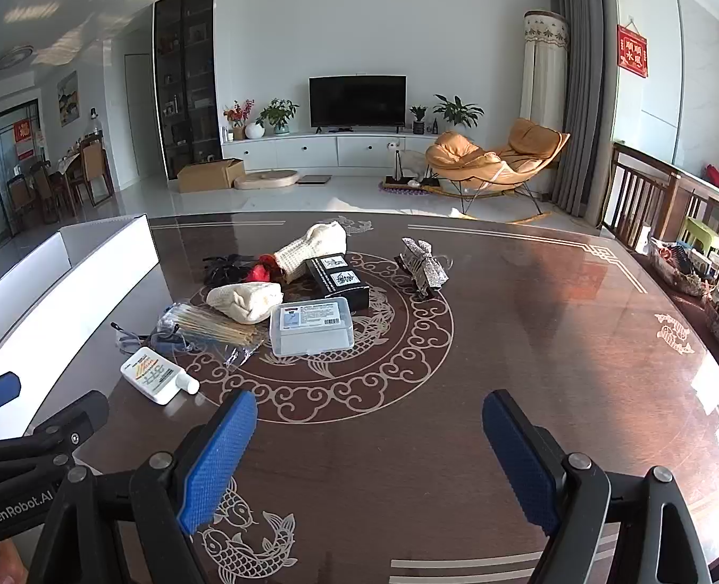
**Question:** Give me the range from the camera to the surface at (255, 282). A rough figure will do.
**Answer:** 43 cm.

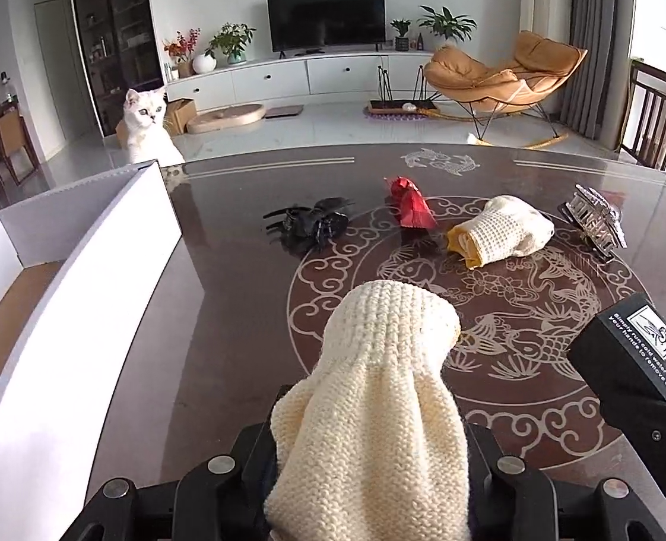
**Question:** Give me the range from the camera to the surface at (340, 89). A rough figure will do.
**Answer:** 248 cm.

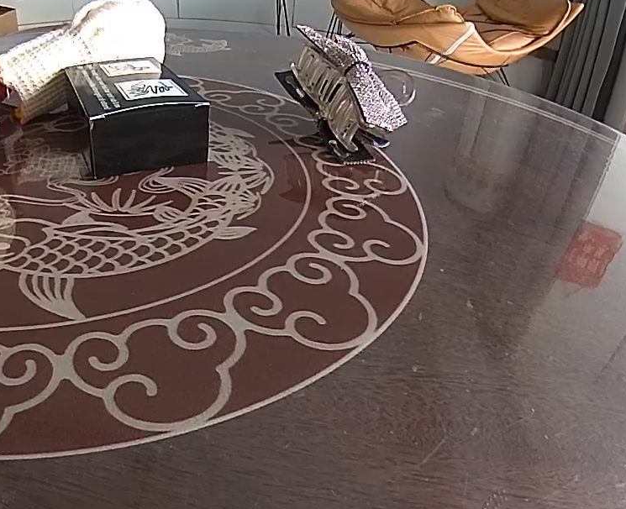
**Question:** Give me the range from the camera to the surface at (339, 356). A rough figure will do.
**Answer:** 16 cm.

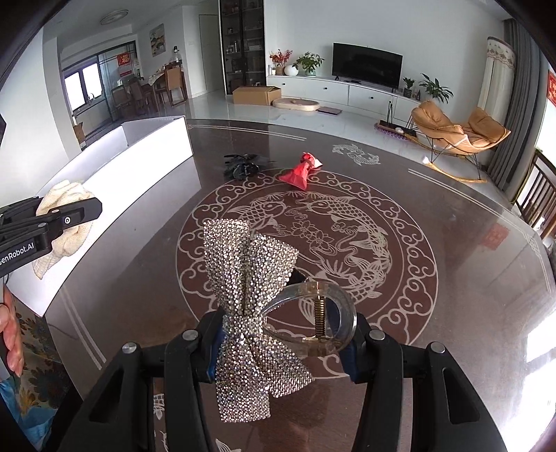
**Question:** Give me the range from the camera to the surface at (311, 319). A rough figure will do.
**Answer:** 19 cm.

